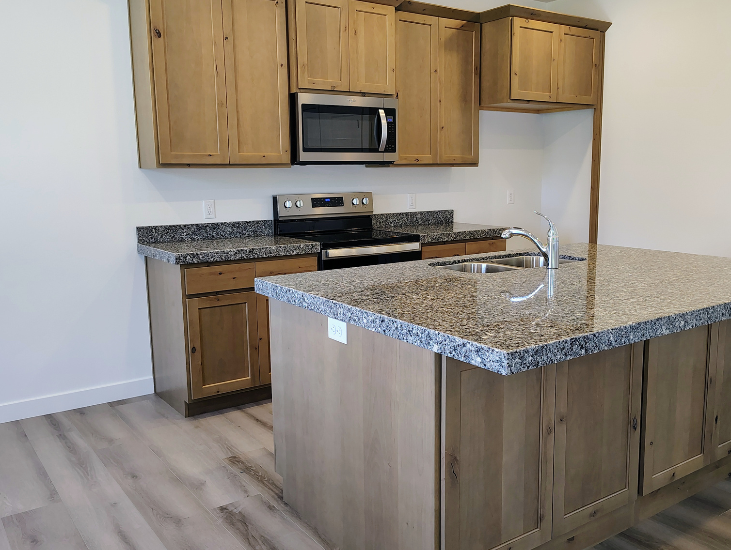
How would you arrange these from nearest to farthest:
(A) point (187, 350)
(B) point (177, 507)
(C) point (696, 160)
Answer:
(B) point (177, 507), (A) point (187, 350), (C) point (696, 160)

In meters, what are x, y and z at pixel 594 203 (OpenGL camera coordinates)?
(1.77, 0.55, -5.04)

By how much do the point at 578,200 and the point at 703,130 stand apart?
3.69 ft

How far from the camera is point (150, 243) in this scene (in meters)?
3.76

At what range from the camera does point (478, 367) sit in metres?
1.62

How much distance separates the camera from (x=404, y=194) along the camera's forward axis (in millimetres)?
4735

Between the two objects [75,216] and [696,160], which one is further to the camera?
[696,160]

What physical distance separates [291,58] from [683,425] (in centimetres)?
277

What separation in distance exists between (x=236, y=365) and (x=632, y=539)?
7.09ft

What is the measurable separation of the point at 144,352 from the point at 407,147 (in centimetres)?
209

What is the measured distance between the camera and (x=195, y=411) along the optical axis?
3533 mm

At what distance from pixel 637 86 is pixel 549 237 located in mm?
2726

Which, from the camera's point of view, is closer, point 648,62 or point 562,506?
point 562,506

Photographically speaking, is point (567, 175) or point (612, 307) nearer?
point (612, 307)

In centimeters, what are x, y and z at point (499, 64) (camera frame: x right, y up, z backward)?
(92, 144, -453)

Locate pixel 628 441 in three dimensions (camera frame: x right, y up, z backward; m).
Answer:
(0.85, -0.54, -2.10)

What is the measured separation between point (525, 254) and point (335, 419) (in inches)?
54.4

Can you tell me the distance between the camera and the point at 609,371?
6.57 feet

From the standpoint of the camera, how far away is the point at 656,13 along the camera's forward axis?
4.48 m

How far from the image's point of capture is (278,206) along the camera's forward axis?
4.12 meters

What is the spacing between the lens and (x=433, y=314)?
1.71m

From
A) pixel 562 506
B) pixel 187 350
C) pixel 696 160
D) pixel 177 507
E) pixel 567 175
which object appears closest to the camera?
pixel 562 506

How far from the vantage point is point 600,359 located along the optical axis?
1969 millimetres
